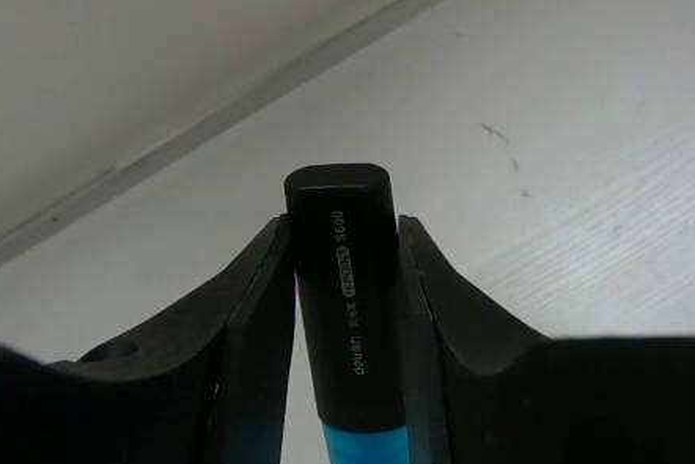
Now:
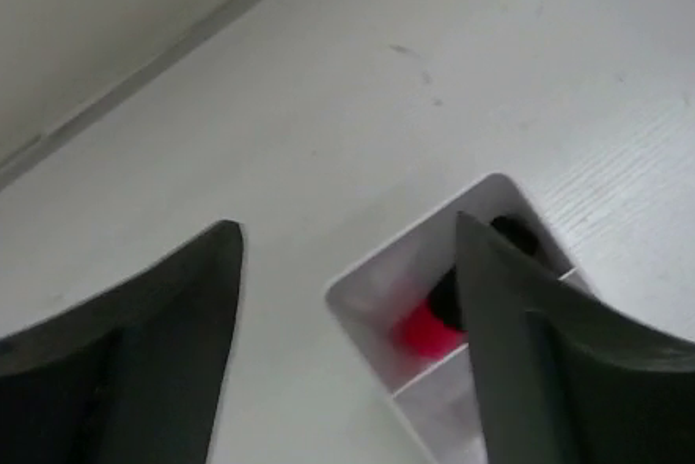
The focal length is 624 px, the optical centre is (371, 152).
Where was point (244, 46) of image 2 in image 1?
[325, 104]
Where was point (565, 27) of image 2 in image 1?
[666, 126]
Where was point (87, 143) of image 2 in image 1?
[159, 186]
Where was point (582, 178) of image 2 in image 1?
[675, 295]
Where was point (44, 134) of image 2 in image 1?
[117, 169]
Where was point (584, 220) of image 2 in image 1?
hidden
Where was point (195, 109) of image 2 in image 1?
[271, 165]
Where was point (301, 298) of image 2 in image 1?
hidden
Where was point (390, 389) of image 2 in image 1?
out of view
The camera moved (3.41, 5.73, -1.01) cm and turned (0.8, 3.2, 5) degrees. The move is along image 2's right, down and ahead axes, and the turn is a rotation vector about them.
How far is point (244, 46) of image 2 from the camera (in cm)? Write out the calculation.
In image 1: (325, 104)
Lens distortion: small
Without the rotation = (325, 104) rotated by (-0.8, -3.2, -5) degrees = (286, 118)
Parallax in y = 118 - 46 = 72 px
Pixels from centre = 118 - 152 = -34 px
Depth = (focal length * move down - pixels from centre * move ahead) / parallax = (624 * 5.73 - (-34) * (-1.01)) / 72 = (3575.52 - 34.34) / 72 = 3541.18 / 72 = 49.2 cm
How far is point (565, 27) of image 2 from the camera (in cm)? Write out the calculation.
In image 1: (666, 126)
Lens distortion: small
Without the rotation = (666, 126) rotated by (-0.8, -3.2, -5) degrees = (621, 112)
Parallax in y = 112 - 27 = 85 px
Pixels from centre = 112 - 152 = -40 px
Depth = (focal length * move down - pixels from centre * move ahead) / parallax = (624 * 5.73 - (-40) * (-1.01)) / 85 = (3575.52 - 40.4) / 85 = 3535.12 / 85 = 41.6 cm
